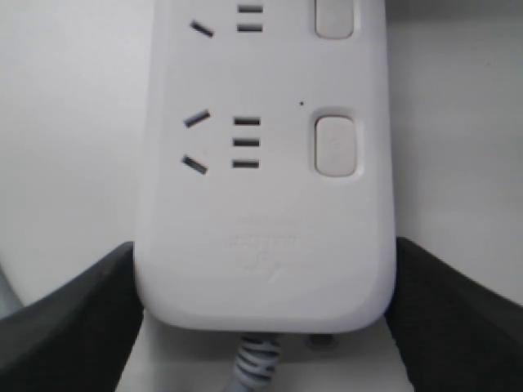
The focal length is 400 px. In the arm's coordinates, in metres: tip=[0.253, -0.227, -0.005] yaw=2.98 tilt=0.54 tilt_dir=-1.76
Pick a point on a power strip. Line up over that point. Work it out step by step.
Power strip: pixel (265, 233)
Where the gripper would land: (265, 285)
Offset right in the picture ≈ 0.000 m
Offset up in the picture ≈ 0.014 m
Picture right, in the arm's axes = (cos(yaw), sin(yaw)) = (cos(2.98), sin(2.98)) = (-0.987, 0.161)
Picture up, in the arm's axes = (-sin(yaw), cos(yaw)) = (-0.161, -0.987)
Move = offset right × picture right + offset up × picture up = 0.000 × (-0.987, 0.161) + 0.014 × (-0.161, -0.987) = (-0.002, -0.014) m
Goal = tip + move = (0.253, -0.227) + (-0.002, -0.014) = (0.251, -0.241) m
Distance to move = √((-0.002)² + (-0.014)²) = 0.014 m
Lined up before moving (within 0.02 m)? 0.014 < 0.02, so yes
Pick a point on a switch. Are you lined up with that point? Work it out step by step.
Switch: pixel (337, 146)
Where the gripper would land: (265, 285)
Offset right in the picture ≈ 0.019 m
Offset up in the picture ≈ 0.038 m
Picture right, in the arm's axes = (cos(yaw), sin(yaw)) = (cos(2.98), sin(2.98)) = (-0.987, 0.161)
Picture up, in the arm's axes = (-sin(yaw), cos(yaw)) = (-0.161, -0.987)
Move = offset right × picture right + offset up × picture up = 0.019 × (-0.987, 0.161) + 0.038 × (-0.161, -0.987) = (-0.025, -0.034) m
Goal = tip + move = (0.253, -0.227) + (-0.025, -0.034) = (0.228, -0.261) m
Distance to move = √((-0.025)² + (-0.034)²) = 0.042 m
Lined up (within 0.02 m)? 0.042 ≥ 0.02, so no
